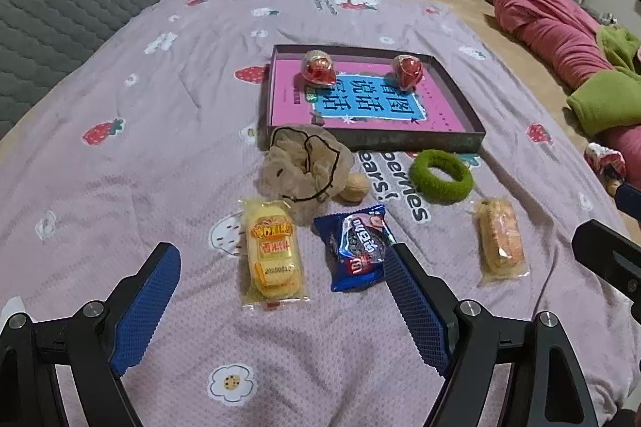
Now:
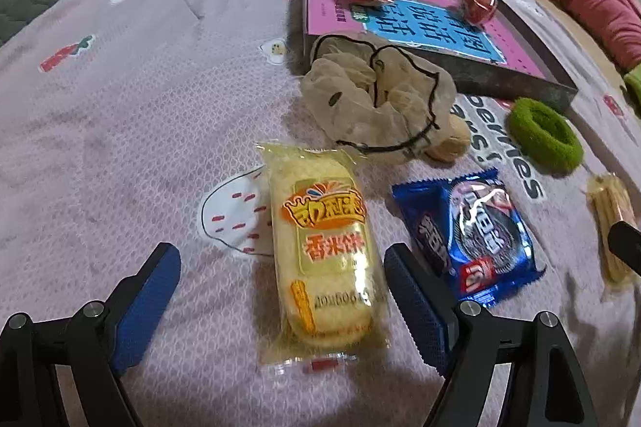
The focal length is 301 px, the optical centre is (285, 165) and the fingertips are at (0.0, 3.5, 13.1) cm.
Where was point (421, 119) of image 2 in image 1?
[325, 181]
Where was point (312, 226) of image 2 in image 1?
[265, 238]
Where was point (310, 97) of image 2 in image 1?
[268, 171]
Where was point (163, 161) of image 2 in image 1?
[187, 209]
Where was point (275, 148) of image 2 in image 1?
[248, 201]
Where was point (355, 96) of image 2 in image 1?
[292, 169]
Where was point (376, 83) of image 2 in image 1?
[309, 157]
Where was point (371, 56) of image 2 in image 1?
[305, 141]
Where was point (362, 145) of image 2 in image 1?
[293, 198]
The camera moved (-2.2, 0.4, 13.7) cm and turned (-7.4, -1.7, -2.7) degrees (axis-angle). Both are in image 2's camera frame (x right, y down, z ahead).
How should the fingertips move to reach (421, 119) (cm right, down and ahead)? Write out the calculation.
In image 1: (325, 181)
Lens distortion: too large to triangulate
Depth by eye ≈ 13.7 cm
Right of the camera ≈ 6.8 cm
Down from the camera ≈ -2.3 cm
From the fingertips = (right, down, depth) - fingertips = (6.8, -2.3, 13.7) - (0.0, 3.5, 13.1) = (6.8, -5.8, 0.6) cm
Between the fingers? no
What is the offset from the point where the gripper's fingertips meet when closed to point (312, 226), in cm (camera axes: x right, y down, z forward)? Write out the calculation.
In image 1: (265, 238)
Lens distortion: small
Without the rotation = (265, 238) rotated by (7.4, 1.7, 2.7) degrees = (272, 197)
Disparity in x = 272 - 312 = -40 px
Pixels from centre = 272 - 285 = -13 px
Depth = (focal length × move right - pixels from centre × move ahead) / disparity = (301 × (-2.2) - (-13) × 13.7) / (-40) = (-662.2 - (-178.1)) / (-40) = -484.1 / (-40) = 12.1 cm
Right of the camera = (x - centre x) × depth / focal length = (312 - 285) × 12.1 / 301 = 1.1 cm
Down from the camera = (y - centre y) × depth / focal length = (226 - 165) × 12.1 / 301 = 2.5 cm
From the fingertips = (right, down, depth) - fingertips = (1.1, 2.5, 12.1) - (0.0, 3.5, 13.1) = (1.1, -1.0, -1.0) cm
Between the fingers? maybe
